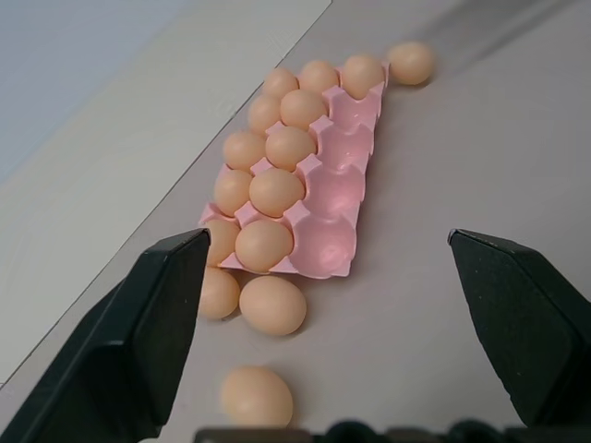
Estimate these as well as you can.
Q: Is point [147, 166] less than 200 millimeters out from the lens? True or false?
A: False
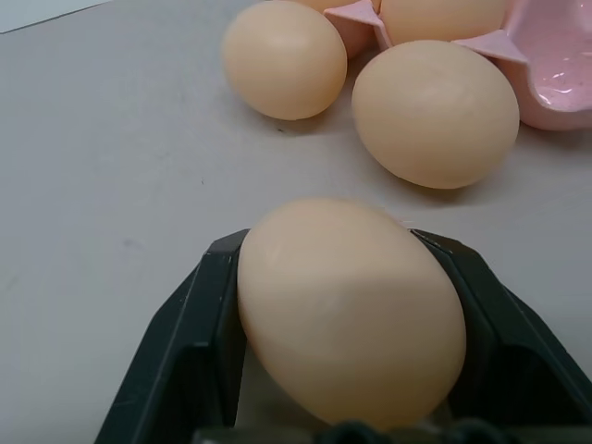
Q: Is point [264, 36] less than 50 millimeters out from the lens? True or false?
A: False
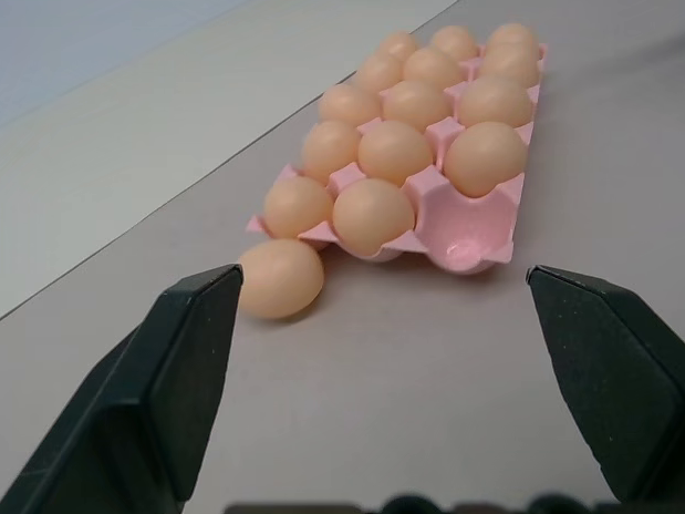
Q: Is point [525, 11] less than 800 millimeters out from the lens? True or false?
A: True
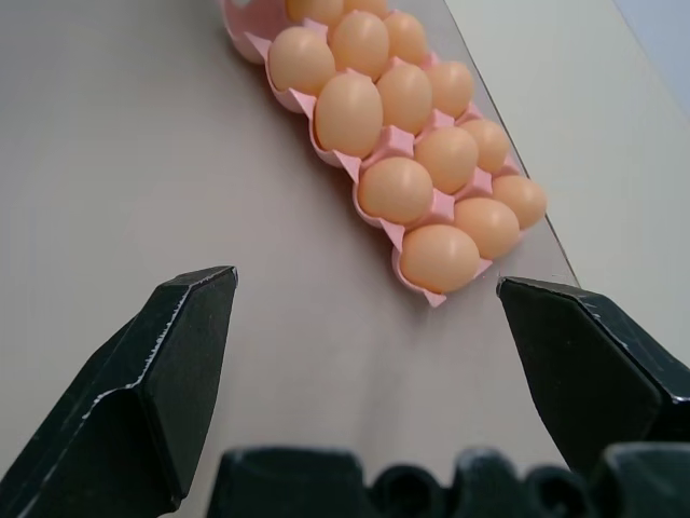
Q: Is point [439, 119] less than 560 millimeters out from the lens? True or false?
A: True
